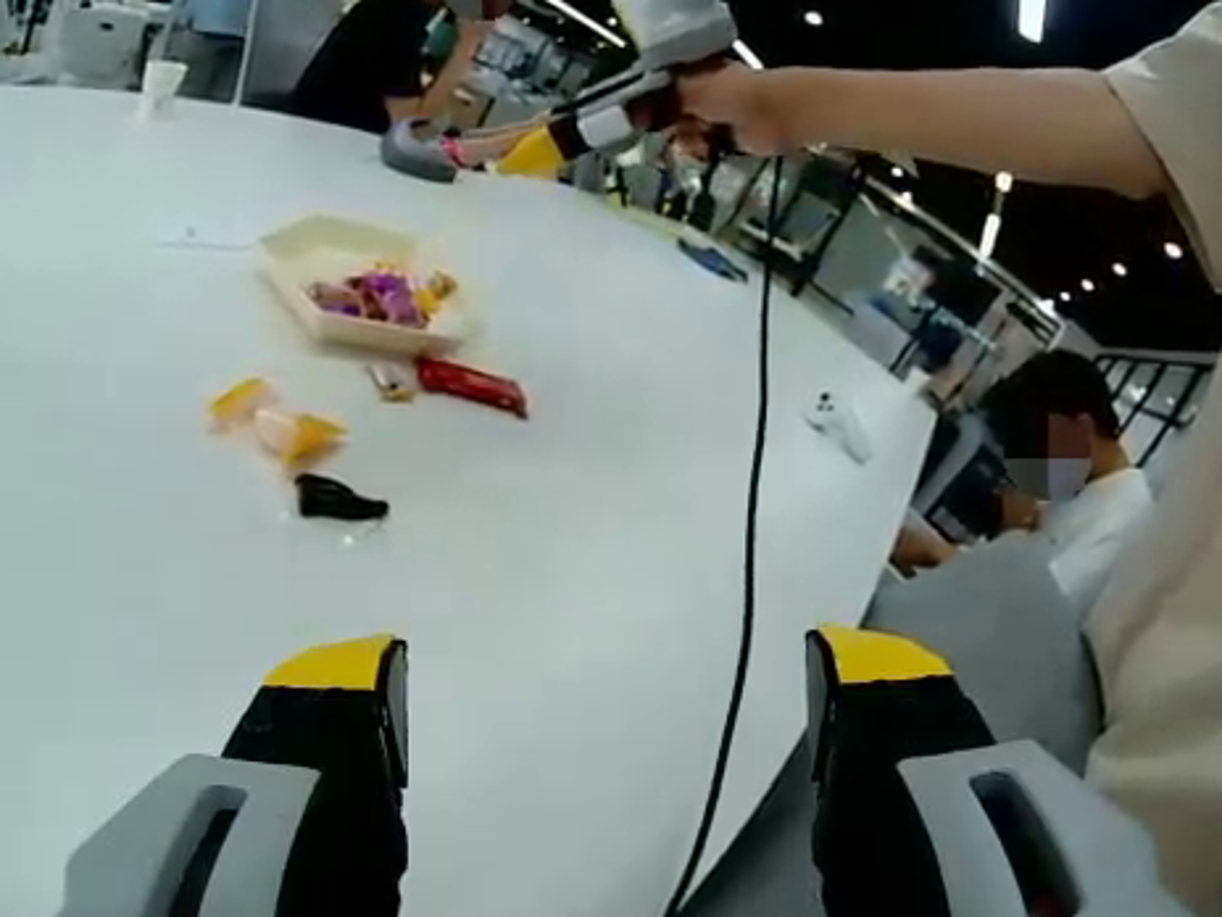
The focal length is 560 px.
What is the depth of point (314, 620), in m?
0.213
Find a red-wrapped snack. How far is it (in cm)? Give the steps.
Pixel: (449, 378)
Edge pixels: (417, 370), (526, 401)
Span in the image = sqrt((526 - 417)**2 + (401 - 370)**2) = 113 px
Physical span ~ 8.9 cm
Depth = focal length * physical span / span in the image = 560 * 8.9 / 113 = 44.1 cm
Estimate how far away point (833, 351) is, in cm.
144.3
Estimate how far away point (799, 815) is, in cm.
24.1
